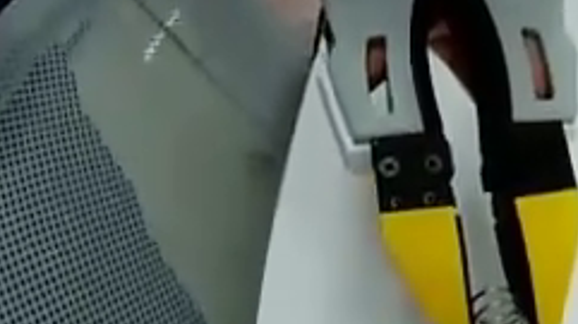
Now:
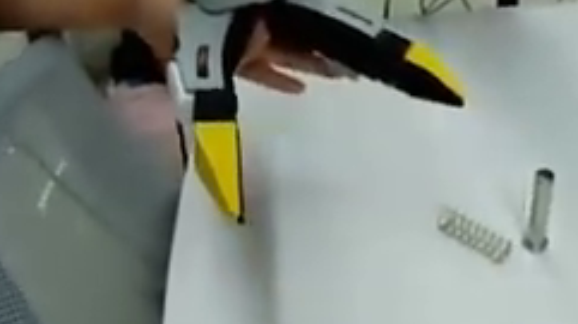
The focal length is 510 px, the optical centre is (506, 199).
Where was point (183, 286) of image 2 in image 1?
[305, 174]
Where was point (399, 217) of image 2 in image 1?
hidden
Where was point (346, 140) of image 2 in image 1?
hidden
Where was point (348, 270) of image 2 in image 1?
hidden
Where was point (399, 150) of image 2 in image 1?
hidden
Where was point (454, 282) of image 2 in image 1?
out of view
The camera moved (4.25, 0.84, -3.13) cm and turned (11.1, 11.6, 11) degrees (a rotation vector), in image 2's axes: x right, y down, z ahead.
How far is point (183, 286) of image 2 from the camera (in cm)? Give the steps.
Same point in image 1: (305, 174)
Lens distortion: too large to triangulate
Depth by eye ≈ 28.1 cm
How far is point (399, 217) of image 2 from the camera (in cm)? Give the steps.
Same point in image 1: hidden, so can't triangulate
Depth by eye ≈ 34.4 cm
